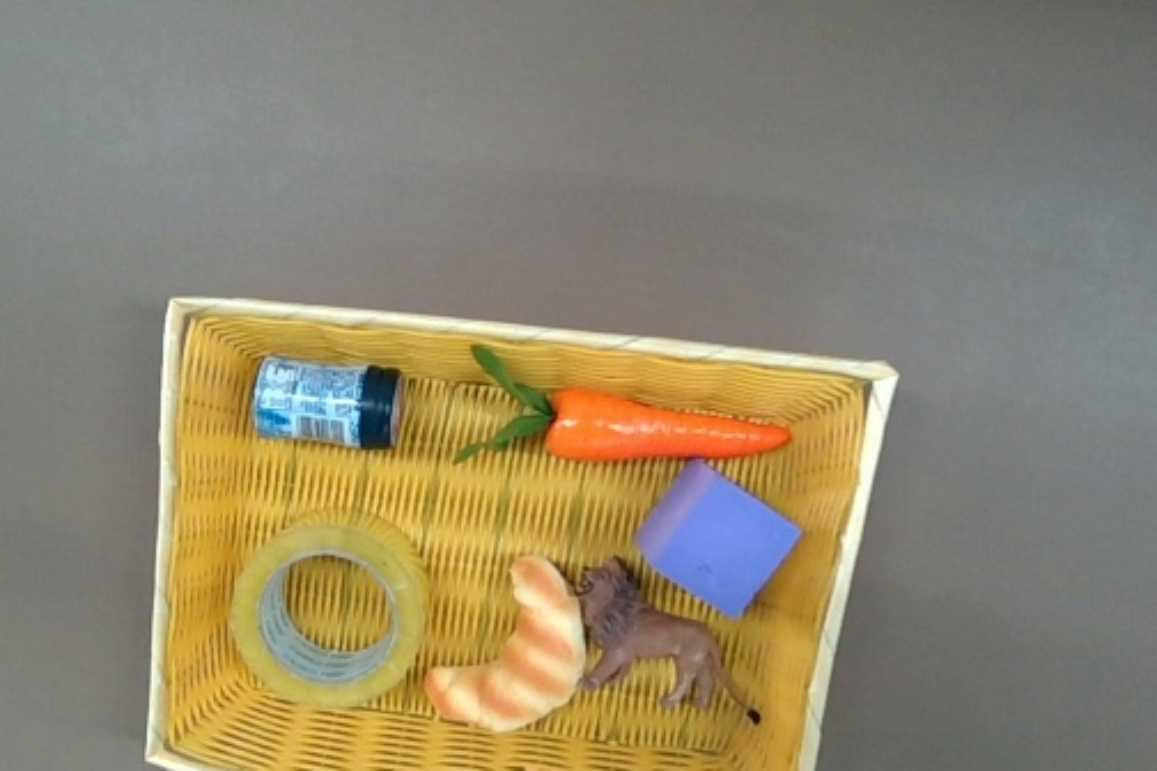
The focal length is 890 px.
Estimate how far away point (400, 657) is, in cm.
51.6
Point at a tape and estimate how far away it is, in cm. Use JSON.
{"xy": [306, 673], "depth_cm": 52.6}
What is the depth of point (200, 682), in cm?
55.2
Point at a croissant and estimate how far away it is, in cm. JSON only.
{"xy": [501, 696], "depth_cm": 53.4}
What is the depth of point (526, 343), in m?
0.474
